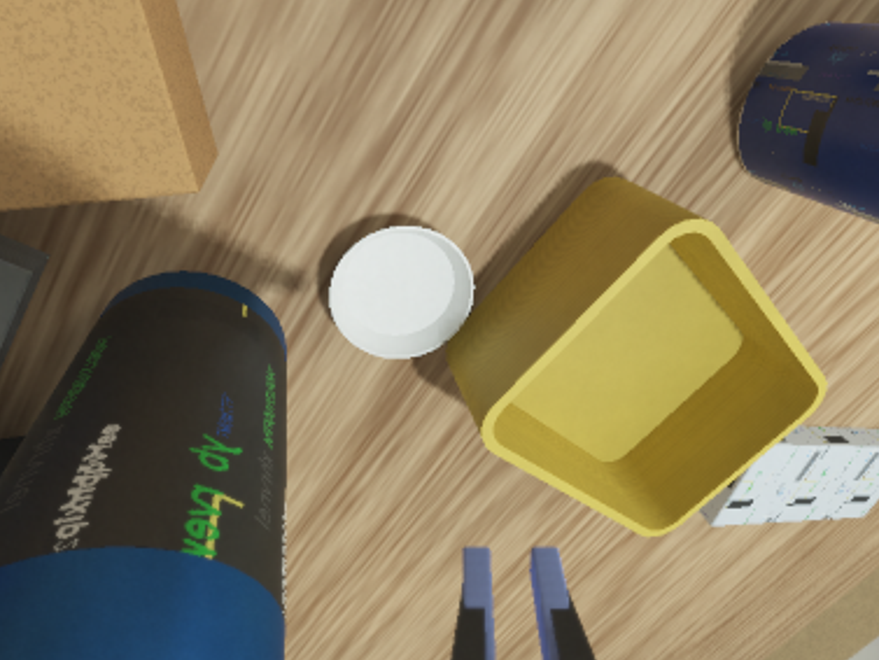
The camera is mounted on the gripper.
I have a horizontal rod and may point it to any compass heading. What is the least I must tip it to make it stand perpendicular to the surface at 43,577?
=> about 0 deg
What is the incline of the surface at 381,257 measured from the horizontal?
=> about 0 deg
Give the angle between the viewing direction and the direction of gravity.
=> about 32 deg
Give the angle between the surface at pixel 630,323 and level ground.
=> about 0 deg
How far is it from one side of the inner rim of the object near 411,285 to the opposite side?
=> about 0.058 m
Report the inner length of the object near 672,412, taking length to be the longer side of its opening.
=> about 0.145 m
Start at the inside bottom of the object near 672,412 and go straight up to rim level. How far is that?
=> about 0.055 m
